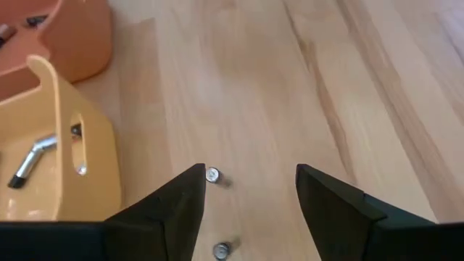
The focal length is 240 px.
- How far is the yellow bin at (61,195) from the end of the gripper fingers? Reply in plain English.
- It measures 11.5 cm.
- Where is the orange bin at (69,40) vertically relative to where my hand is pointing, in the wrist camera image? Reply in plain English.
- Move 6.2 cm up.
- How far forward along the gripper's axis does the orange bin at (69,40) sit relative to the gripper's fingertips? Reply in plain English.
- Looks like 11.9 cm.
- Is the gripper to the left of the orange bin at (69,40) in the image?
- no
